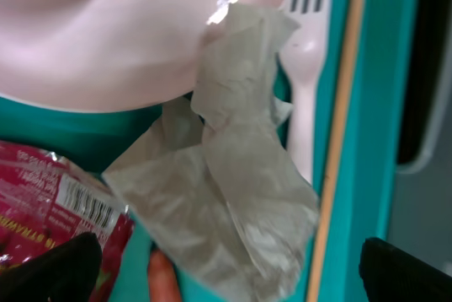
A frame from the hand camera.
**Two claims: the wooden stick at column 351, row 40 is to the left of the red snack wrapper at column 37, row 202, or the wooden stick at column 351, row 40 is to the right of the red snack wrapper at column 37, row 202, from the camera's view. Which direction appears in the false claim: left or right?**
left

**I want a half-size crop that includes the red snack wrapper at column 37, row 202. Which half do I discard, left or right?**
right

